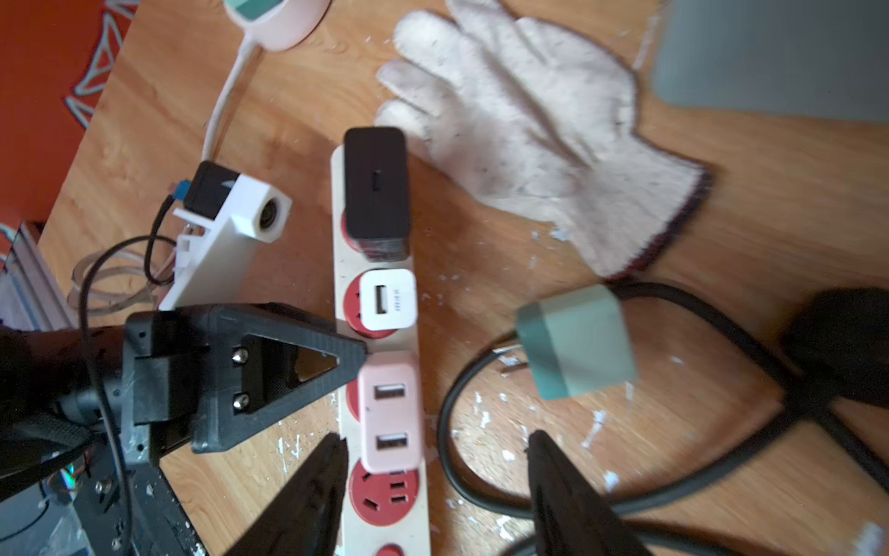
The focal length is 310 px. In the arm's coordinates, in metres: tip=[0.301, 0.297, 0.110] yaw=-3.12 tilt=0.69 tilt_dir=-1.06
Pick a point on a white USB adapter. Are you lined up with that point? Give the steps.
White USB adapter: pixel (387, 298)
Where the gripper would land, going straight down: (496, 386)
Error right in the picture: about -0.036 m
Error up in the picture: about 0.045 m
Picture right, in the arm's axes = (cos(yaw), sin(yaw)) = (cos(-3.12), sin(-3.12)) = (-1.000, -0.022)
Picture up, in the arm's axes = (-sin(yaw), cos(yaw)) = (0.022, -1.000)
Move = error right * picture right + error up * picture up = -0.036 * (-1.000, -0.022) + 0.045 * (0.022, -1.000) = (0.037, -0.044) m
Goal = tip + move = (0.301, 0.297) + (0.037, -0.044) = (0.338, 0.253) m
Distance to move = sqrt(0.037^2 + (-0.044)^2) = 0.057 m
Lined up (within 0.02 m)? 0.057 >= 0.02, so no
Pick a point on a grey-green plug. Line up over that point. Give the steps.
Grey-green plug: pixel (577, 342)
Where the gripper would land, going straight down: (496, 386)
Error right in the picture: about 0.044 m
Error up in the picture: about 0.027 m
Picture right, in the arm's axes = (cos(yaw), sin(yaw)) = (cos(-3.12), sin(-3.12)) = (-1.000, -0.022)
Picture up, in the arm's axes = (-sin(yaw), cos(yaw)) = (0.022, -1.000)
Move = error right * picture right + error up * picture up = 0.044 * (-1.000, -0.022) + 0.027 * (0.022, -1.000) = (-0.043, -0.028) m
Goal = tip + move = (0.301, 0.297) + (-0.043, -0.028) = (0.258, 0.269) m
Distance to move = sqrt((-0.043)^2 + (-0.028)^2) = 0.051 m
Lined up to begin with (within 0.02 m)? 0.051 >= 0.02, so no
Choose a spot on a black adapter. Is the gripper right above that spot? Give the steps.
Black adapter: pixel (378, 187)
Where the gripper would land, going straight down: (496, 386)
Error right in the picture: about -0.033 m
Error up in the picture: about 0.088 m
Picture right, in the arm's axes = (cos(yaw), sin(yaw)) = (cos(-3.12), sin(-3.12)) = (-1.000, -0.022)
Picture up, in the arm's axes = (-sin(yaw), cos(yaw)) = (0.022, -1.000)
Move = error right * picture right + error up * picture up = -0.033 * (-1.000, -0.022) + 0.088 * (0.022, -1.000) = (0.035, -0.087) m
Goal = tip + move = (0.301, 0.297) + (0.035, -0.087) = (0.336, 0.210) m
Distance to move = sqrt(0.035^2 + (-0.087)^2) = 0.094 m
Lined up (within 0.02 m)? 0.094 >= 0.02, so no
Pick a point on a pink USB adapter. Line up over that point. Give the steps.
Pink USB adapter: pixel (390, 410)
Where the gripper would land, going straight down: (496, 386)
Error right in the picture: about -0.029 m
Error up in the picture: about 0.002 m
Picture right, in the arm's axes = (cos(yaw), sin(yaw)) = (cos(-3.12), sin(-3.12)) = (-1.000, -0.022)
Picture up, in the arm's axes = (-sin(yaw), cos(yaw)) = (0.022, -1.000)
Move = error right * picture right + error up * picture up = -0.029 * (-1.000, -0.022) + 0.002 * (0.022, -1.000) = (0.029, -0.001) m
Goal = tip + move = (0.301, 0.297) + (0.029, -0.001) = (0.330, 0.296) m
Distance to move = sqrt(0.029^2 + (-0.001)^2) = 0.029 m
Lined up to begin with (within 0.02 m)? 0.029 >= 0.02, so no
